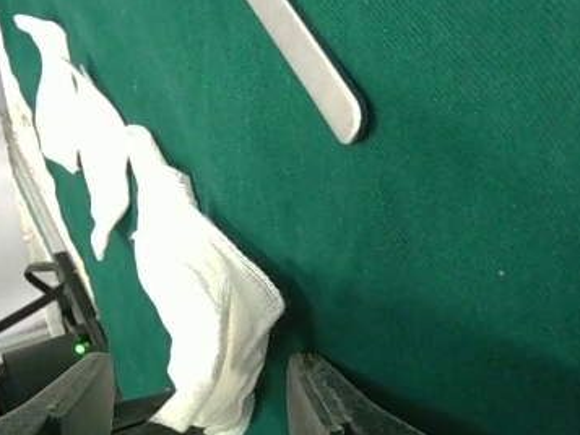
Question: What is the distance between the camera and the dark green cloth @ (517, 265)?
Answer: 8.3 cm.

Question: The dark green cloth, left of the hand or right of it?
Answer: Right.

